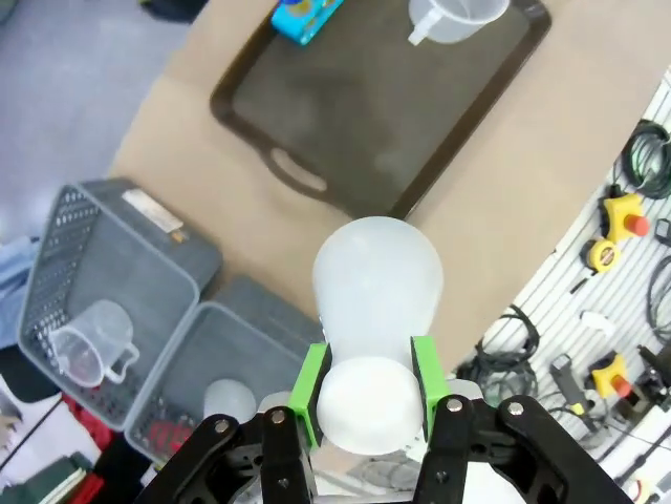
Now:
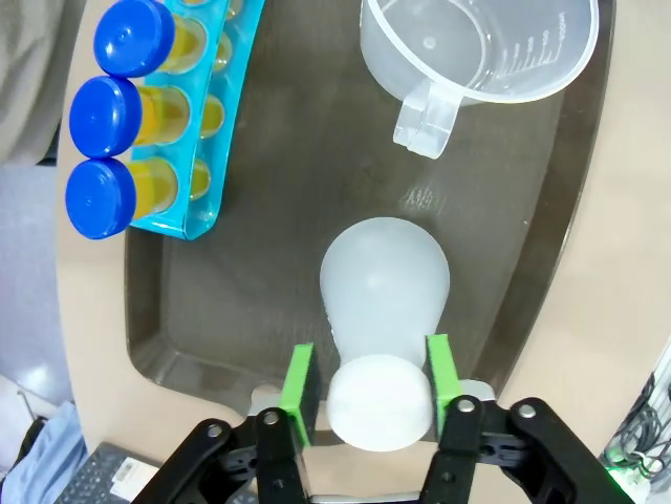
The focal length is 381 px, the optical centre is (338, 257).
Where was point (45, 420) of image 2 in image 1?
out of view
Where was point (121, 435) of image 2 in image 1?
[145, 173]
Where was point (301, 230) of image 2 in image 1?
[343, 69]
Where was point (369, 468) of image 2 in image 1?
[312, 252]
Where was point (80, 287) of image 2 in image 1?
[192, 56]
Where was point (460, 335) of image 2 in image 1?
[404, 164]
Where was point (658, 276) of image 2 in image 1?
[542, 200]
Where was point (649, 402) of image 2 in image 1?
[530, 367]
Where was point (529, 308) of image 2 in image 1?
[448, 156]
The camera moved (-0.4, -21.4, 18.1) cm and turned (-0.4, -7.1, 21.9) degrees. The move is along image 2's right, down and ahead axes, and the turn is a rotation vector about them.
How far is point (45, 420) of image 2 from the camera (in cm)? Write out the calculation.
Same point in image 1: out of view, so can't triangulate
Estimated depth ~ 155.7 cm
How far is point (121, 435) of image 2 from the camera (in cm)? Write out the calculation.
Same point in image 1: (145, 173)
Lens distortion: too large to triangulate
Estimated depth ~ 33.1 cm
